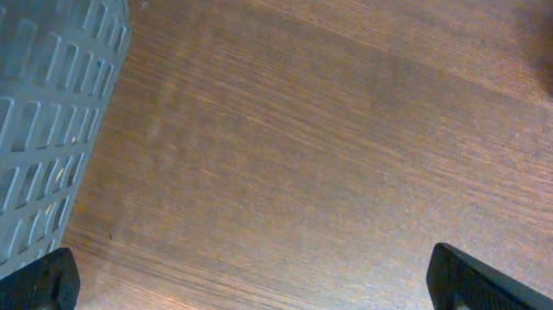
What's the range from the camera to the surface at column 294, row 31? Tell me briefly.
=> Roughly 32.4 cm.
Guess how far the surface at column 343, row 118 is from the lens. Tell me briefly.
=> Around 33.0 cm.
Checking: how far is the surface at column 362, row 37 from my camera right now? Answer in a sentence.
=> The surface at column 362, row 37 sits about 32.8 cm away.
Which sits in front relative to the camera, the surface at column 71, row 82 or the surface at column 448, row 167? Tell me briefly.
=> Closer: the surface at column 71, row 82
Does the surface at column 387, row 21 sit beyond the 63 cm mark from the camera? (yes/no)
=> no
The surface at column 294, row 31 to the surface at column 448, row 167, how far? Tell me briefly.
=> About 18.9 cm apart.
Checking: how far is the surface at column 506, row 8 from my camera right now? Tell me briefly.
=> Somewhere near 33.3 cm.
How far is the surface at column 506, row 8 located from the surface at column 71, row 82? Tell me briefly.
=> ~37.0 cm
